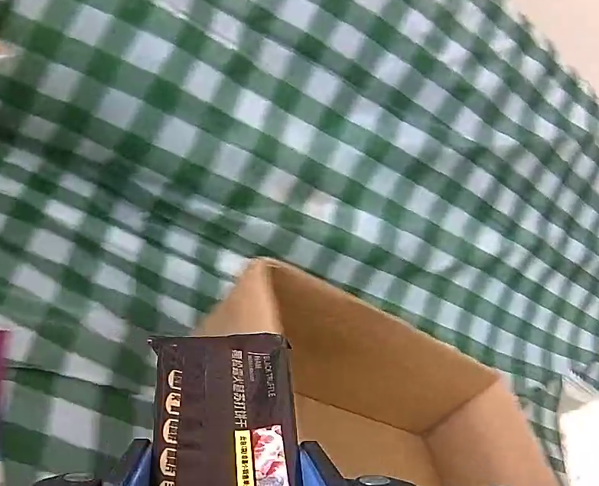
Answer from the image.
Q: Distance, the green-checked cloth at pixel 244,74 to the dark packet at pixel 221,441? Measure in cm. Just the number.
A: 47.4
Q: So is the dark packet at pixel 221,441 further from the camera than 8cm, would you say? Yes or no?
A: yes
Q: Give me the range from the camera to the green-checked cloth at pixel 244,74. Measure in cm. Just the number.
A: 54.3
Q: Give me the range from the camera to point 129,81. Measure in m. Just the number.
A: 0.483
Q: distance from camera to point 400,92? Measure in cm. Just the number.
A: 62.1
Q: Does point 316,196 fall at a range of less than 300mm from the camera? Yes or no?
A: no
